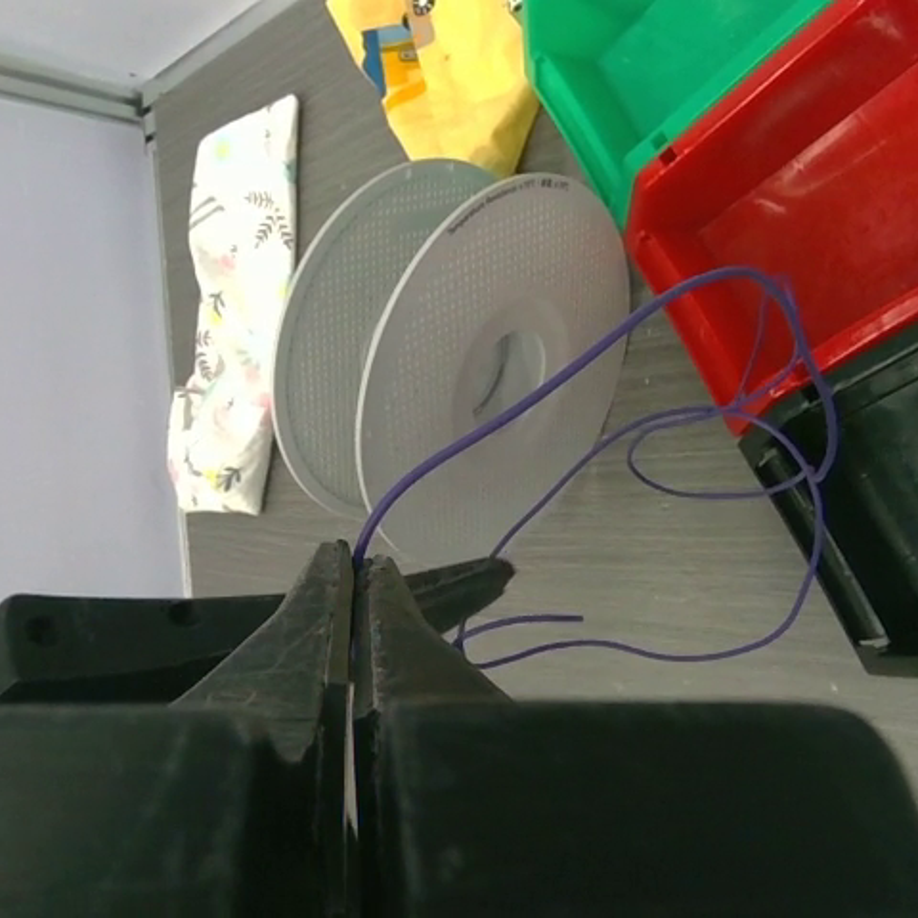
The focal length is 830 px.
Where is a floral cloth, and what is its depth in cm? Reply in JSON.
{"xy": [243, 228], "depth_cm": 69.9}
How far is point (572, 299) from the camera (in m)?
0.417
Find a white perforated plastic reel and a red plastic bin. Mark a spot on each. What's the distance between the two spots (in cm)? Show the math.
White perforated plastic reel: at (391, 215), depth: about 39.6 cm
Red plastic bin: at (909, 153), depth: about 36.2 cm
Gap in the image plane: about 23.0 cm
Depth gap = 39.6 - 36.2 = 3.4 cm
Distance = sqrt(gap in the image plane^2 + depth gap^2) = sqrt(23.0^2 + 3.4^2) = 23.2 cm
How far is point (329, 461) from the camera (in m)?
0.427
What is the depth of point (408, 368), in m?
0.353
